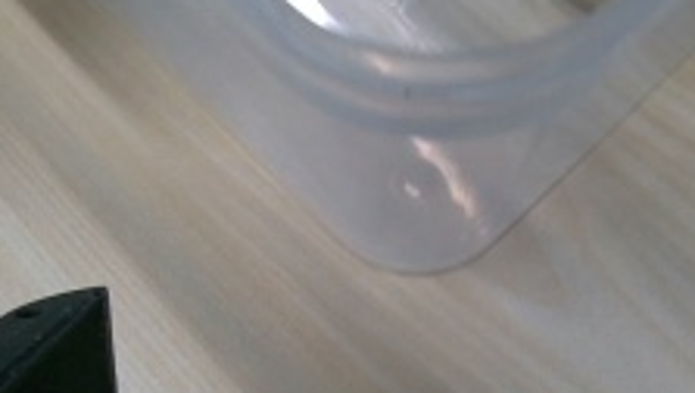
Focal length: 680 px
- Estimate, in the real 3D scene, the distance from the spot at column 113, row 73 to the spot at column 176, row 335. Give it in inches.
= 3.4
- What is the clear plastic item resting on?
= The clear plastic item is resting on a pale wood-grain surface.
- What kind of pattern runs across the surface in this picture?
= Streaky wood grain
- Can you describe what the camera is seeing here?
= This is a slightly blurry close-up of a light wood-grain surface. A see-through plastic item with a rounded corner and a raised, curved rim fills much of the upper part and catches some bright reflections. A dark piece, probably part of the gripper, pokes in at the lower left.
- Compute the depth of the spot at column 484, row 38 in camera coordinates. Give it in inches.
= 8.4
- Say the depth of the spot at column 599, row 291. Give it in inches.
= 7.1
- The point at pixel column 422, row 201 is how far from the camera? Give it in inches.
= 7.7
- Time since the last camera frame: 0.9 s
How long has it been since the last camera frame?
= 0.9 s
